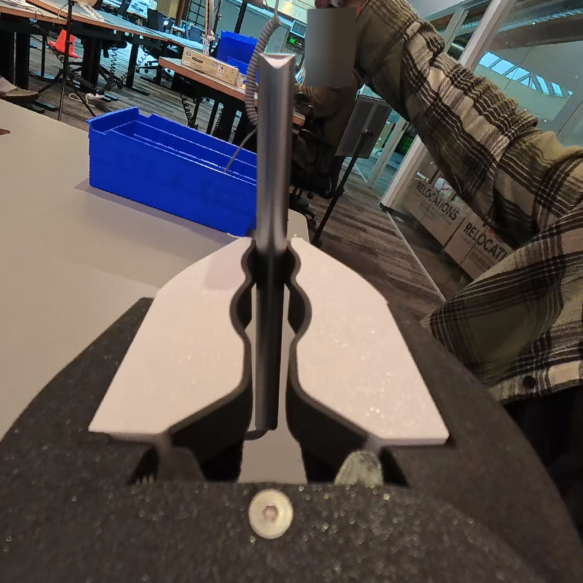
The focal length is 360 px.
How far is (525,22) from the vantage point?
11.341ft

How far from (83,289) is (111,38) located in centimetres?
404.1

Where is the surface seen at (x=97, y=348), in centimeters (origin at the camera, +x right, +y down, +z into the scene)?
(-4.4, 1.2, 7.8)

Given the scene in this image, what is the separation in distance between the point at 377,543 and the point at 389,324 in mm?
49

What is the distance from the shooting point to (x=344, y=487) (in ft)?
0.18

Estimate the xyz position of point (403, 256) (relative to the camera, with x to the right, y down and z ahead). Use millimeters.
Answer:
(1015, -339, 3319)

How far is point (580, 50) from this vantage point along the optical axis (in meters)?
3.09

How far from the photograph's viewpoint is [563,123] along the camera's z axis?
10.163 feet

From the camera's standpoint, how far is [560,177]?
422 millimetres

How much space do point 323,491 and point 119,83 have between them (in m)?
5.49

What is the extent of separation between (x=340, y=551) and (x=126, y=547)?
0.03 meters

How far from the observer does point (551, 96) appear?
3.23 meters

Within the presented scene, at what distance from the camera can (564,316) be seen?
35.1 centimetres

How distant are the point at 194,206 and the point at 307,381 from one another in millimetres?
548

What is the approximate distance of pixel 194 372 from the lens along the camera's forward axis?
7.4cm

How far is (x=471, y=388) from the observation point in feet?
0.25

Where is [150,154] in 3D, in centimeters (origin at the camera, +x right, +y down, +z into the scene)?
(-21.6, -20.9, 51.5)
